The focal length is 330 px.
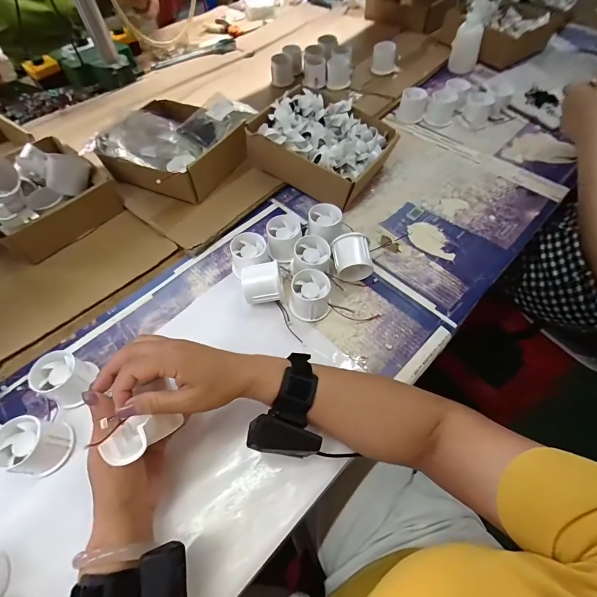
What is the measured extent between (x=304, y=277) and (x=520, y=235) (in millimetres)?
367

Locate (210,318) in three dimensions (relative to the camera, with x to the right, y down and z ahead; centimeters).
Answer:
(-12.2, 2.8, 45.6)

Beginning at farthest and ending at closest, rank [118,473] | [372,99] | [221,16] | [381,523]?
[221,16], [372,99], [381,523], [118,473]

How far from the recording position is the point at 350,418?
0.337m

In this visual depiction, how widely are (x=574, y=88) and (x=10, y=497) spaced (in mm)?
1011

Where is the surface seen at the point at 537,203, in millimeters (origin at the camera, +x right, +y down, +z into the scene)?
(416, -166, 576)

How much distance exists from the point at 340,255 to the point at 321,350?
138mm

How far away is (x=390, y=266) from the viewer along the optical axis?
0.507 meters

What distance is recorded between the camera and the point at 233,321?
1.484ft

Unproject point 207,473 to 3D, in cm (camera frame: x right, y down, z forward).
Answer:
(-10.0, 19.1, 36.2)

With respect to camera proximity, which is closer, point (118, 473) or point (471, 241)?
point (118, 473)

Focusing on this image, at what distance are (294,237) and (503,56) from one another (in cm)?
74.6

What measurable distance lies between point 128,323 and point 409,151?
59.9 cm

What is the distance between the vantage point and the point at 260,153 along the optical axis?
57.0 centimetres

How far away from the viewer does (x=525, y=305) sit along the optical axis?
720 mm

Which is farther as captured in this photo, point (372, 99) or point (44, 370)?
point (372, 99)

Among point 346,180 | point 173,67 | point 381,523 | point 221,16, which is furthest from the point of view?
point 221,16

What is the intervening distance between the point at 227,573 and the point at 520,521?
0.860 feet

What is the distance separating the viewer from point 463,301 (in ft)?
1.543

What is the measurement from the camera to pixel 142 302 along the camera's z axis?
1.596ft

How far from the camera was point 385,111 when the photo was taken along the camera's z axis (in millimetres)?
728

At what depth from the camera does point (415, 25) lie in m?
0.937
